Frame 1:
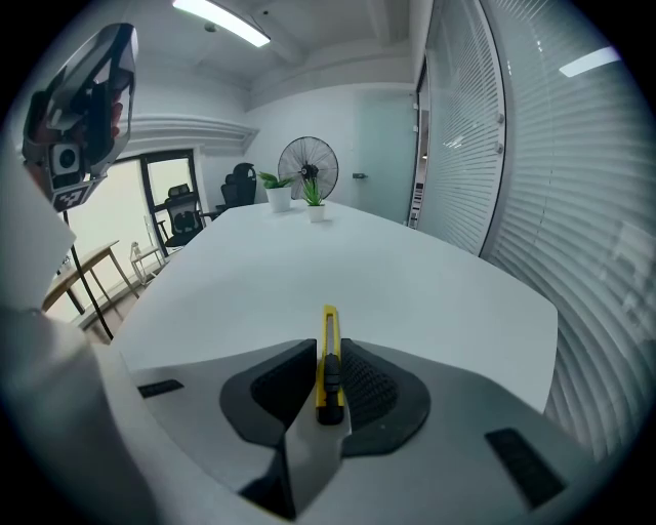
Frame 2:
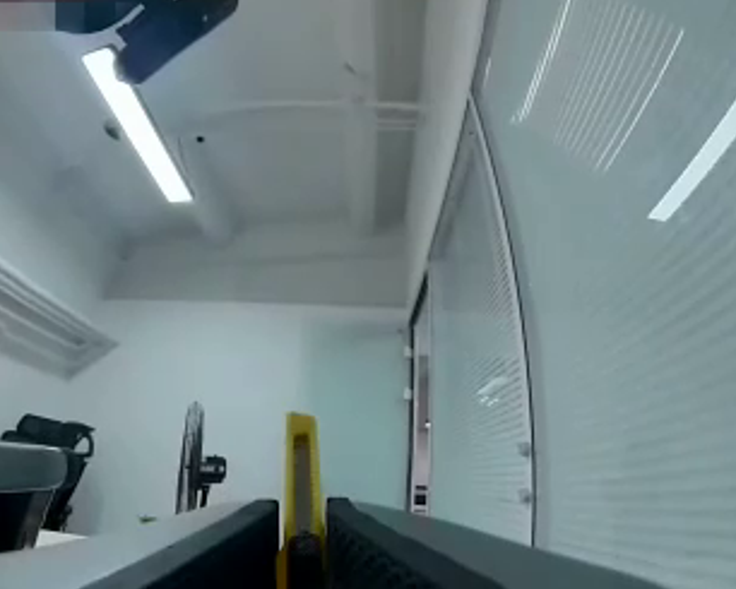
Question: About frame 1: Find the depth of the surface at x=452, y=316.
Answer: 141 millimeters

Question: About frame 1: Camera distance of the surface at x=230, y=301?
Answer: 170 millimeters

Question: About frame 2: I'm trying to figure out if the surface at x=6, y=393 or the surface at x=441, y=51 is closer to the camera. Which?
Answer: the surface at x=441, y=51

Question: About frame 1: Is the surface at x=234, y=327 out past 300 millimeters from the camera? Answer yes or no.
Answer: no

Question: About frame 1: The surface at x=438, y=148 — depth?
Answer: 820 millimeters

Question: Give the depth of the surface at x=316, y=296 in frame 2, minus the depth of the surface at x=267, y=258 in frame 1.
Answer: 2845 millimeters

